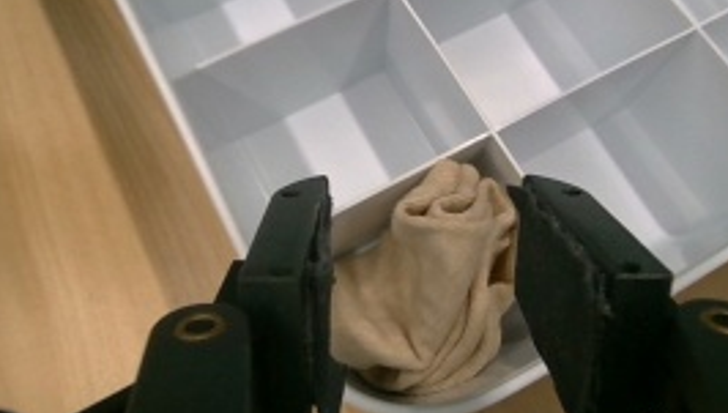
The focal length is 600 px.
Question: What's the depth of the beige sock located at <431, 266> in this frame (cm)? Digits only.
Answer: 16.1

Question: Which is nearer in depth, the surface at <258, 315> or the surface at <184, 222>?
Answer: surface at <258, 315>

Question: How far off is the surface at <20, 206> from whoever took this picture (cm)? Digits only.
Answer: 23.1

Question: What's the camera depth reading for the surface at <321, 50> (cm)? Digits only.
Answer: 20.6

